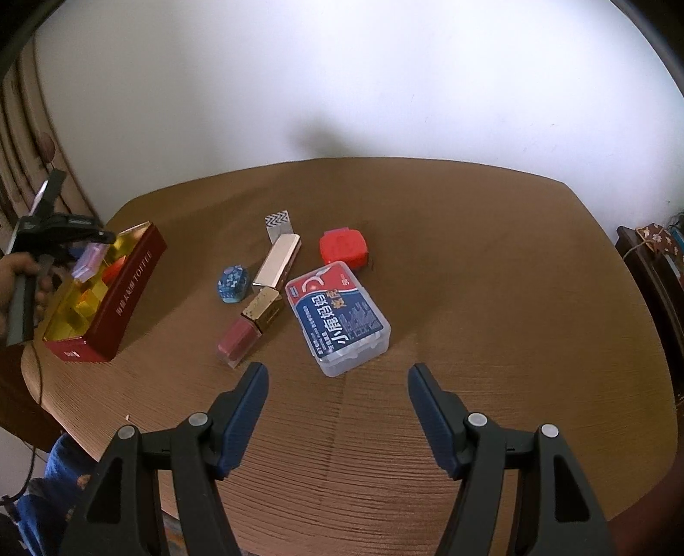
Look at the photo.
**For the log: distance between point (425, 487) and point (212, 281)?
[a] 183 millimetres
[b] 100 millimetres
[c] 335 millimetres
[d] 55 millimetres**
c

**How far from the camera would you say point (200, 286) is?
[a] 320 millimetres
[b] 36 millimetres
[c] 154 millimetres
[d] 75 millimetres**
a

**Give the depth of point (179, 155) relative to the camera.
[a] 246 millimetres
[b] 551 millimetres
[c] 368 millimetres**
b

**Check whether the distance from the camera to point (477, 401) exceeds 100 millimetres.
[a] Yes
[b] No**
a

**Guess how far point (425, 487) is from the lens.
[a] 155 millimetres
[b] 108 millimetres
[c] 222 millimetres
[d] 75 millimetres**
a

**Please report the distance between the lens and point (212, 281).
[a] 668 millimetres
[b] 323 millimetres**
b

